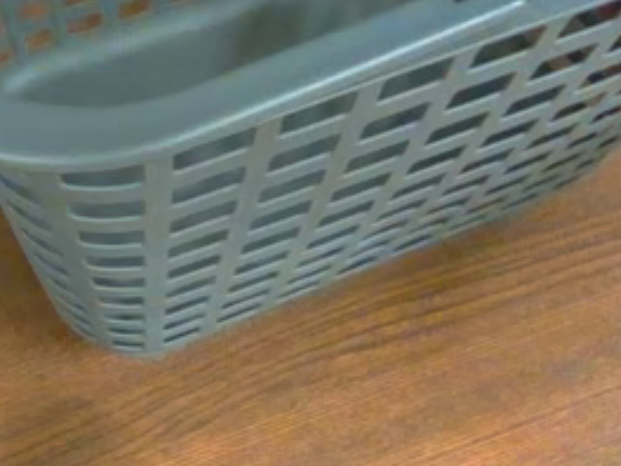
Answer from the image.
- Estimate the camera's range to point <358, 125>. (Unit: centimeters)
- 26.0 centimeters
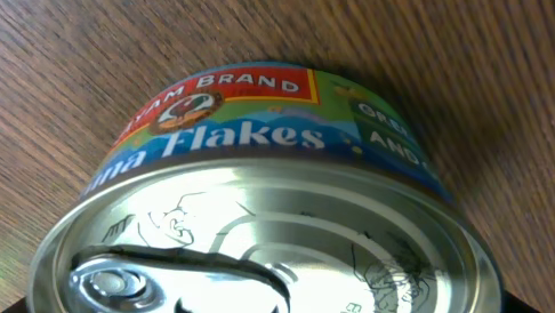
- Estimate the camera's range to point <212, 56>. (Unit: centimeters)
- 7.2 centimeters
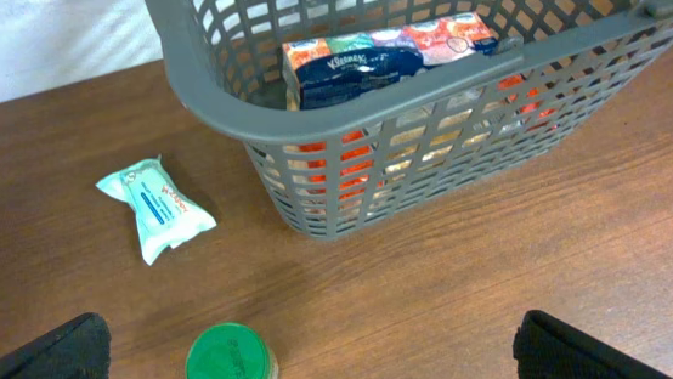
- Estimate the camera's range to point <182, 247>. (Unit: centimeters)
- 45.1 centimeters
